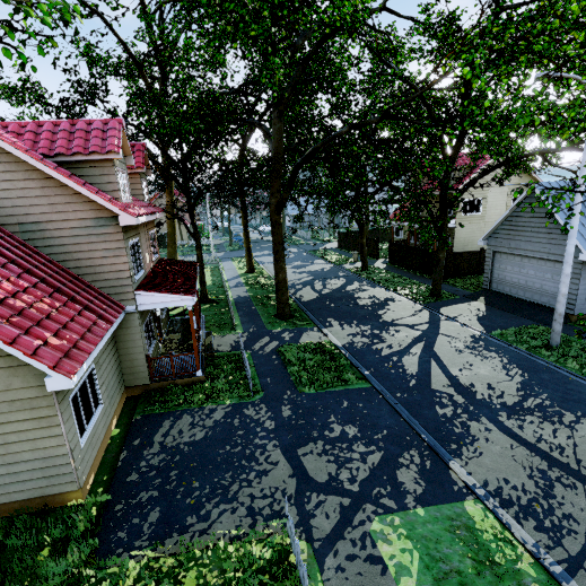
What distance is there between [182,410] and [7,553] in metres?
5.56

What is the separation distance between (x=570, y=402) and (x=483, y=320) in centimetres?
790

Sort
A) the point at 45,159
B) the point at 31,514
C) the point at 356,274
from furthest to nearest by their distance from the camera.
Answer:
the point at 356,274
the point at 45,159
the point at 31,514

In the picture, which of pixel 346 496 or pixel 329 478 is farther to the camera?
pixel 329 478

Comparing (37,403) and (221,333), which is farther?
(221,333)

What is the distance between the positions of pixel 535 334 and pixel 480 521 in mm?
12047

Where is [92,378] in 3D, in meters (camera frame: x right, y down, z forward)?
(-5.65, 2.42, 9.71)

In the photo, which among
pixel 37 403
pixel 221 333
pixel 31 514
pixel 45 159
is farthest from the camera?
pixel 221 333

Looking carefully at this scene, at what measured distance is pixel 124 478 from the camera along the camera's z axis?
873cm

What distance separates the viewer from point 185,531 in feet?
23.8

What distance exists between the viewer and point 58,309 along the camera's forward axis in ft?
29.1

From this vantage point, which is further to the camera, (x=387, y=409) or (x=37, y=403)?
(x=387, y=409)

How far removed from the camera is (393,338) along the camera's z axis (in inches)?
697

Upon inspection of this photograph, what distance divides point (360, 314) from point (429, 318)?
3714 millimetres

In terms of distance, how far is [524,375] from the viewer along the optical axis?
1369cm

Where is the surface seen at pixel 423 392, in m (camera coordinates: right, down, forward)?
(4.54, 3.51, 12.78)

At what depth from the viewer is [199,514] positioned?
7675 millimetres

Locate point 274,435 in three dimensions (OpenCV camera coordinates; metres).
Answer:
(-0.56, 4.23, 10.48)

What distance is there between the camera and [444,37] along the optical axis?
19.3m

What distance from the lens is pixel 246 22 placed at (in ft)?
46.6

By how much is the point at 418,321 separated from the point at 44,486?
1758cm

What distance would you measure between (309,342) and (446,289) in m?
12.9

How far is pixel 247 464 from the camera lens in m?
9.23
